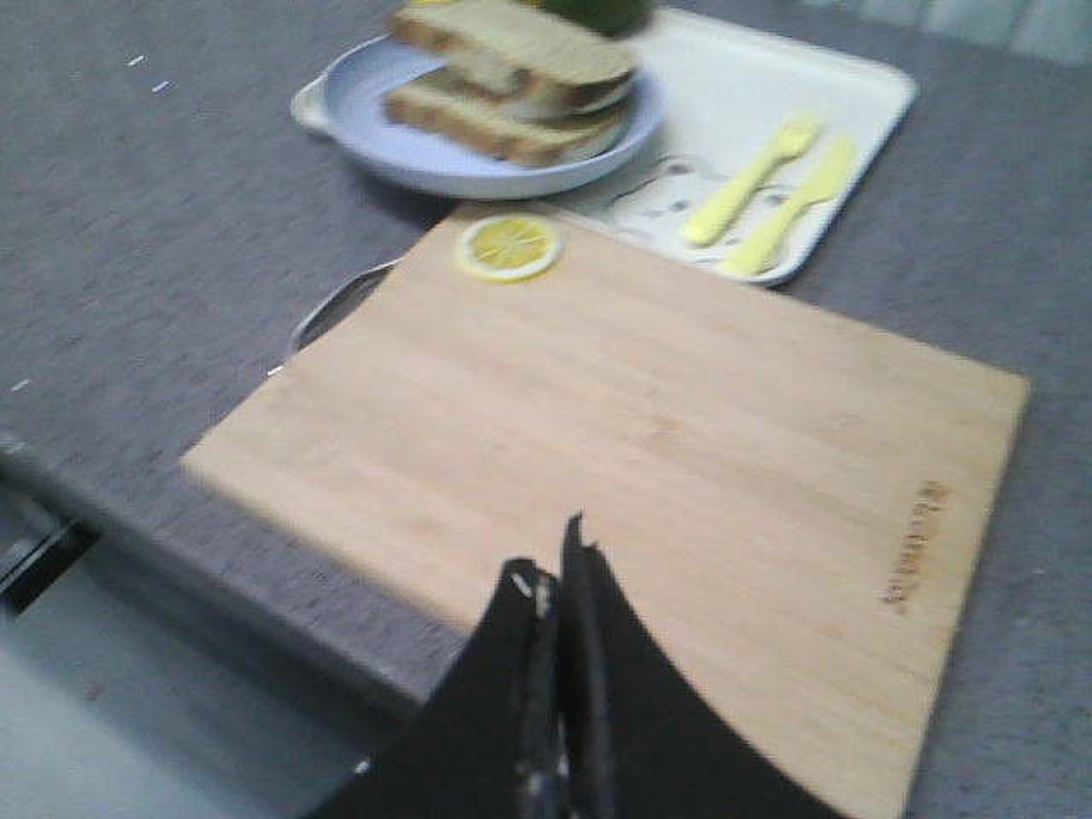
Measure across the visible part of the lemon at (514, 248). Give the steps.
Physical size: about 6.0 cm
Opposite edges: (456, 248), (560, 248)
Size in the image = 560 - 456 = 104 px
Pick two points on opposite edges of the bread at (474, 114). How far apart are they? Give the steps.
Physical size: about 15.4 cm
Opposite edges: (384, 98), (614, 140)
Size in the image = sqrt((614 - 384)^2 + (140 - 98)^2) = 234 px
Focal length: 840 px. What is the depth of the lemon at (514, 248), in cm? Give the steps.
Distance = focal length * physical size / size in the image = 840 * 6.0 / 104 = 48.5 cm
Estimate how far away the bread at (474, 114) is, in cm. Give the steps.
Distance = focal length * physical size / size in the image = 840 * 15.4 / 234 = 55.3 cm
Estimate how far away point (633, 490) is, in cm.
37.4
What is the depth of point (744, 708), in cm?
30.8
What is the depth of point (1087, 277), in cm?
48.7
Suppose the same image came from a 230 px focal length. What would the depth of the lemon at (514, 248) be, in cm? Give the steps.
Distance = focal length * physical size / size in the image = 230 * 6.0 / 104 = 13.3 cm
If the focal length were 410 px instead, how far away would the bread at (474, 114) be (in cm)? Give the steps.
Distance = focal length * physical size / size in the image = 410 * 15.4 / 234 = 27.0 cm
